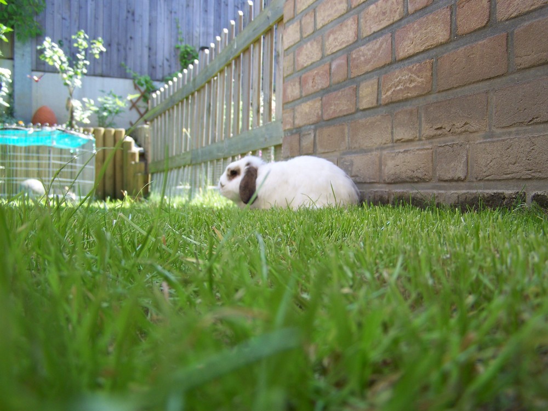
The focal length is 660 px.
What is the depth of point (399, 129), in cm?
127.1
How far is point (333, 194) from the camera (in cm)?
127.4
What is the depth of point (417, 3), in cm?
122.4
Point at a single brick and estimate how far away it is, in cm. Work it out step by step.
Location: (473, 63)
Edge pixels: (438, 78), (506, 49)
Apparent size = sqrt((506 - 438)^2 + (78 - 49)^2) = 74 px
Actual size: about 12.8 cm
Depth = focal length * actual size / apparent size = 660 * 12.8 / 74 = 114.2 cm
